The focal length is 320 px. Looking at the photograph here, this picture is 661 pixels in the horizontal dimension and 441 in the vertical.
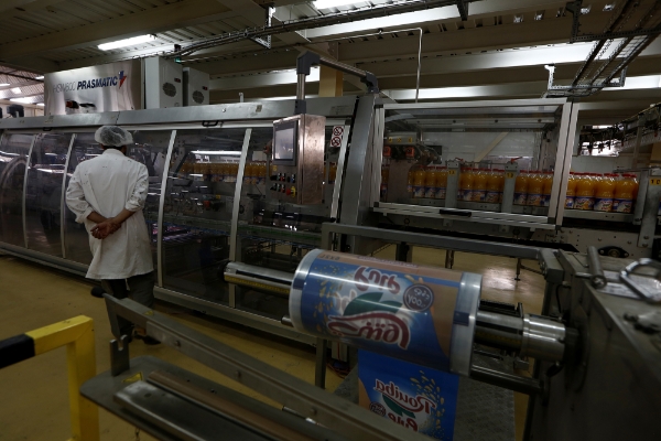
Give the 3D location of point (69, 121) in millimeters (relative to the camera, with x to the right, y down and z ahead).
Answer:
(-3091, -1170, 3789)

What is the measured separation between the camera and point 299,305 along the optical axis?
90 centimetres

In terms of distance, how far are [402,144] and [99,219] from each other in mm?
2437

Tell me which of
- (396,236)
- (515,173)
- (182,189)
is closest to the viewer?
(396,236)

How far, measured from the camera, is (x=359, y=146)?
90.3 inches

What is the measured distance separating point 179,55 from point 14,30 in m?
3.84

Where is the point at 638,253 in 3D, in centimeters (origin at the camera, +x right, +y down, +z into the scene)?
(192, 20, 199)

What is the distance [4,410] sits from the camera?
1886mm

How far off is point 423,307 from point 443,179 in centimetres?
189

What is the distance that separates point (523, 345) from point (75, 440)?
1.42m

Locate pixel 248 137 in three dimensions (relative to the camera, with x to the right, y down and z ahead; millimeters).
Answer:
(-697, -706, 2713)

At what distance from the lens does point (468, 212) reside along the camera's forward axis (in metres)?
2.17

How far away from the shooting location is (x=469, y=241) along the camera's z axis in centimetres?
137

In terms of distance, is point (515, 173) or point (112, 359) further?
point (515, 173)

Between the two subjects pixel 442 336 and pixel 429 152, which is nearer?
pixel 442 336

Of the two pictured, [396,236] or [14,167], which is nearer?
[396,236]

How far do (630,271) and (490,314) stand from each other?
0.32 m

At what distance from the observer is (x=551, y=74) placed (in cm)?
450

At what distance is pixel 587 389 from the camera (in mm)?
699

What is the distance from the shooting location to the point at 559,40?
12.8 feet

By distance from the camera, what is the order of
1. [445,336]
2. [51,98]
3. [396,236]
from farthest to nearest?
[51,98], [396,236], [445,336]

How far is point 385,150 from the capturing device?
2602 millimetres

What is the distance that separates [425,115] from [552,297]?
5.32ft
